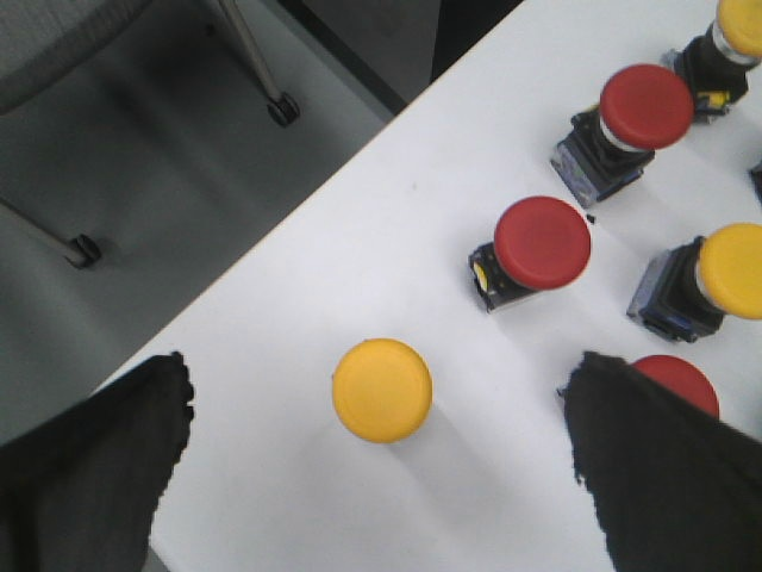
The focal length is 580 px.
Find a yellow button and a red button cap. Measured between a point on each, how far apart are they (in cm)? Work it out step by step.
Yellow button: at (382, 380), depth ≈ 21.9 cm
Red button cap: at (670, 372), depth ≈ 22.0 cm
Difference across the image ≈ 10.8 cm
Depth difference = 22.0 − 21.9 = 0.1 cm
Distance = √(difference across the image² + depth difference²) = √(10.8² + 0.1²) = 10.8 cm
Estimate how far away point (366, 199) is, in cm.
31.5
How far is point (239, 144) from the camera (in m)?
1.121
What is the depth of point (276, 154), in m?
1.117
